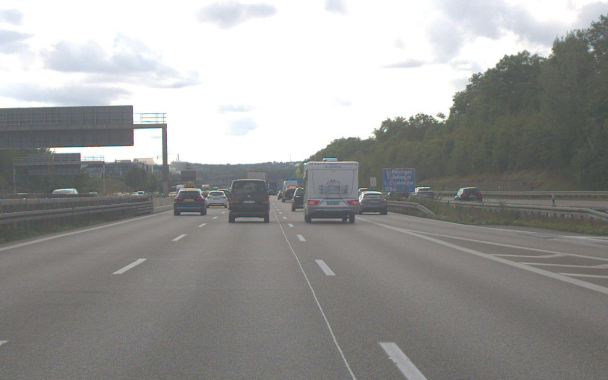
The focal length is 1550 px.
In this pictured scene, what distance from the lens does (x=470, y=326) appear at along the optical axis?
17.2 metres

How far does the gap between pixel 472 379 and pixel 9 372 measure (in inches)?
148

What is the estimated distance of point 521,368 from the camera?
13.0 meters

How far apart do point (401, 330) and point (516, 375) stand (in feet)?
12.9

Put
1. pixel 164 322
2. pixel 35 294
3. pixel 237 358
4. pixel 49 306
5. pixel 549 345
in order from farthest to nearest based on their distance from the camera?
pixel 35 294 > pixel 49 306 > pixel 164 322 > pixel 549 345 > pixel 237 358

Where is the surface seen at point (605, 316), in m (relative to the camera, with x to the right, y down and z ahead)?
(3.54, 1.48, 18.24)

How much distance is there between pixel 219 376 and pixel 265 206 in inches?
2221

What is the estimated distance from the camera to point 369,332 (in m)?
16.1

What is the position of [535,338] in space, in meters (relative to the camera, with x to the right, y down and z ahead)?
(2.29, 1.46, 15.37)

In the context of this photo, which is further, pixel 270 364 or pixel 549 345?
pixel 549 345

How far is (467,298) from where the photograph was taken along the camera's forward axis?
68.8 ft

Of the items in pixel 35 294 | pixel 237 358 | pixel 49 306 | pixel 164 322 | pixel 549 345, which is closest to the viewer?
pixel 237 358

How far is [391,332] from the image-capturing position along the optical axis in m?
16.1

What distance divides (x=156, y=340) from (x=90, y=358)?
5.85 feet

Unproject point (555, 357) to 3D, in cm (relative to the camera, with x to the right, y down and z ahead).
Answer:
(224, 148, 1382)

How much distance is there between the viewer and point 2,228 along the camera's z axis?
41.2m

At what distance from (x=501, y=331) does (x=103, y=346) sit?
4.30 metres

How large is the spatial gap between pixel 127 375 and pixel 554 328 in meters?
6.17

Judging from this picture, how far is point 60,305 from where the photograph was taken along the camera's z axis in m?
19.1

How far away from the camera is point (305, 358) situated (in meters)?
13.6

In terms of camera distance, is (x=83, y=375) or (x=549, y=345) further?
(x=549, y=345)

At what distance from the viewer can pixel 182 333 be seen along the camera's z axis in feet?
52.1

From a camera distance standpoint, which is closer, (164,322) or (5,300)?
(164,322)
